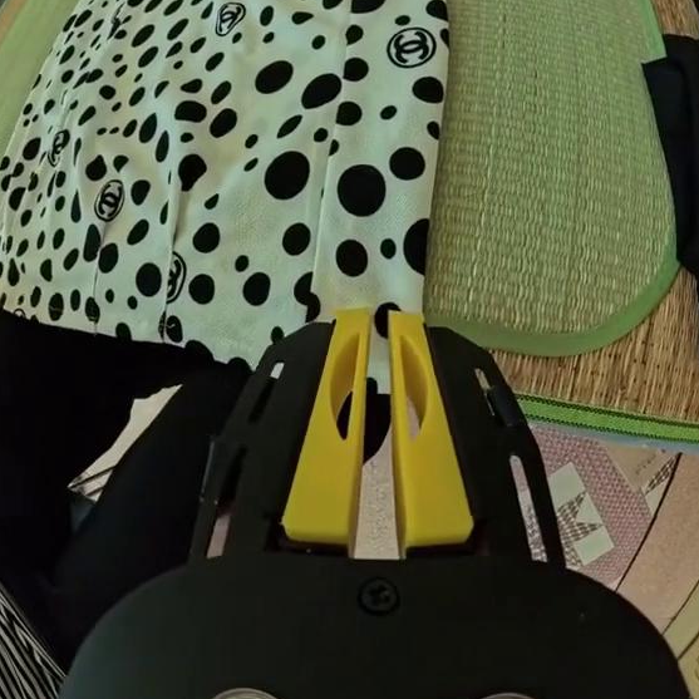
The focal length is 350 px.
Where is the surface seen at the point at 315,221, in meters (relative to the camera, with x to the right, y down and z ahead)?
(-0.022, -0.078, 0.207)

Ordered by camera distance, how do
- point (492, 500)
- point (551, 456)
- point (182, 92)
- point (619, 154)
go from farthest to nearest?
point (551, 456) > point (182, 92) > point (619, 154) > point (492, 500)

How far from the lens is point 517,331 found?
0.19 metres

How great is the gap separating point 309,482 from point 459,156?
0.21 meters

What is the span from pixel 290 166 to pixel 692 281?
0.29m

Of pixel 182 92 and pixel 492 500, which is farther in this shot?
pixel 182 92

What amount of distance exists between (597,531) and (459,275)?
101.9 cm

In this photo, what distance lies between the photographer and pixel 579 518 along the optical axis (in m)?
0.77

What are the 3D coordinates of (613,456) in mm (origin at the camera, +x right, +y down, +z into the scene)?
(680, 292, 737)

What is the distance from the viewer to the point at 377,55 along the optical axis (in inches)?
7.63

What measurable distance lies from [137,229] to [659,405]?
0.40m

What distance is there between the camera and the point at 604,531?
76.2 cm

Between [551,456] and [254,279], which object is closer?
[254,279]

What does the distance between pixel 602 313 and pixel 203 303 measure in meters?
0.26

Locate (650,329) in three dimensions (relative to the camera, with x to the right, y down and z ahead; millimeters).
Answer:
(196, -10, 177)

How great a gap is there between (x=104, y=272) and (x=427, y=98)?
0.915 feet

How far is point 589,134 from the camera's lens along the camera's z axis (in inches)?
6.80

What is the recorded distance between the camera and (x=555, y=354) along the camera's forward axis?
19.0 cm

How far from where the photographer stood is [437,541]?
0.198 feet

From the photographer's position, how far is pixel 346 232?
203 millimetres

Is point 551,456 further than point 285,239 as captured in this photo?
Yes

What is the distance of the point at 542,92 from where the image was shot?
177mm

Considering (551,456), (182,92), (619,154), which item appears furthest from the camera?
(551,456)
